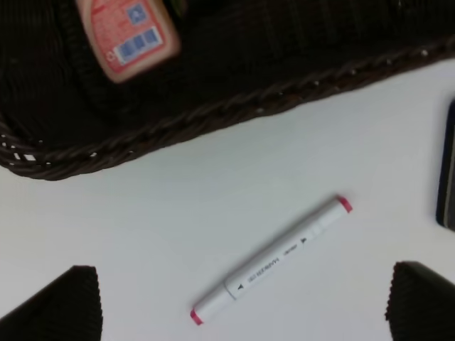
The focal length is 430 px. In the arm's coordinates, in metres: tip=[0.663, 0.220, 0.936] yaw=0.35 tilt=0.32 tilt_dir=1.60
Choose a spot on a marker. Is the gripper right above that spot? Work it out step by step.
Marker: pixel (288, 245)
Where the gripper would land: (208, 187)
Gap right in the image ~ 0.059 m
Gap up in the image ~ -0.045 m
Image right, in the arm's axes = (cos(yaw), sin(yaw)) = (cos(0.35), sin(0.35)) = (0.939, 0.343)
Image up, in the arm's axes = (-sin(yaw), cos(yaw)) = (-0.343, 0.939)
Move = gap right * image right + gap up * image up = 0.059 * (0.939, 0.343) + (-0.045) * (-0.343, 0.939) = (0.071, -0.022) m
Target = tip + move = (0.663, 0.220) + (0.071, -0.022) = (0.734, 0.198) m
Length of the move = sqrt(0.071**2 + (-0.022)**2) = 0.074 m
Lined up (within 0.02 m)? 0.074 >= 0.02, so no
